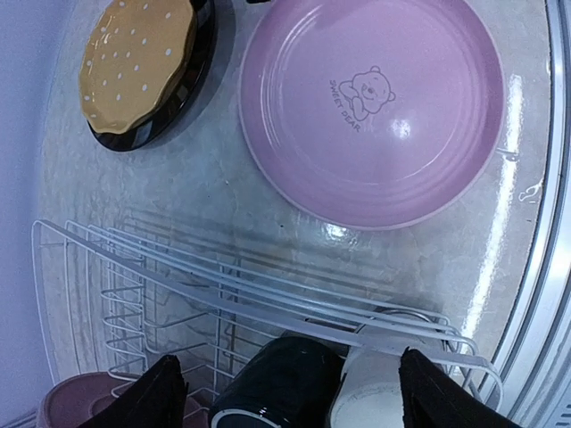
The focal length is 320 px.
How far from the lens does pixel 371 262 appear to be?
24.0 centimetres

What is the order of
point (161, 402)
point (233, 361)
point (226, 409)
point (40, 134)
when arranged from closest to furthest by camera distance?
1. point (161, 402)
2. point (226, 409)
3. point (233, 361)
4. point (40, 134)

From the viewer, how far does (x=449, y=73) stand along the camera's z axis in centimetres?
20.4

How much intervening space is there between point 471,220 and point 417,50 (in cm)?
13.9

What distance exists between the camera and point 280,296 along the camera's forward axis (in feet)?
0.898

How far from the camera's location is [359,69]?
0.232 m

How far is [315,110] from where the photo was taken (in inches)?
9.82

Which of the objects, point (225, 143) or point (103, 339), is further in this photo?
point (103, 339)

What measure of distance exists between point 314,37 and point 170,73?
136 mm

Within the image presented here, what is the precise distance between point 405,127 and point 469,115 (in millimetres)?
52

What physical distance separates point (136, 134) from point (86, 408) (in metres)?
0.284

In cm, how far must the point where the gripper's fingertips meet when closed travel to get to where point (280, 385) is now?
10.3

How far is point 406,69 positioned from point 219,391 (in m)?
0.369

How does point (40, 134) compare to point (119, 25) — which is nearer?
point (119, 25)

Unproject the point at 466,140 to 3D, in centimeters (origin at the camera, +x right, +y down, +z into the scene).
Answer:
(13.4, -5.5, 20.5)

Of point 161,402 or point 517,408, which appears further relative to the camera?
point 517,408

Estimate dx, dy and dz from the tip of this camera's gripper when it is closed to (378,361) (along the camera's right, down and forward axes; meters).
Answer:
(0.048, 0.029, 0.058)

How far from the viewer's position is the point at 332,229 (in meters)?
0.251

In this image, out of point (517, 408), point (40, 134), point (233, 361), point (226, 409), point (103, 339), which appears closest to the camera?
point (226, 409)

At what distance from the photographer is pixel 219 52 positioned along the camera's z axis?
11.11 inches

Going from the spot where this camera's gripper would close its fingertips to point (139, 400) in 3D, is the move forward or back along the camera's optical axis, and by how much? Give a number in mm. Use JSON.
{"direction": "back", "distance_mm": 29}

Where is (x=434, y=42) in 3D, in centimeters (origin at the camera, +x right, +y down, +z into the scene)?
(11.8, -13.7, 20.6)

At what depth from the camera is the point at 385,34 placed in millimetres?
221

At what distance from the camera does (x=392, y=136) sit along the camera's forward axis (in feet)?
0.745

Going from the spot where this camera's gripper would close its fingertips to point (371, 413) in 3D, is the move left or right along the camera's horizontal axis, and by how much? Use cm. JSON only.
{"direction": "right", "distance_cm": 4.2}

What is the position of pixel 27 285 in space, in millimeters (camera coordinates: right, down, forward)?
(-539, 148, 487)

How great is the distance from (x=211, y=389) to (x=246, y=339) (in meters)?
0.094
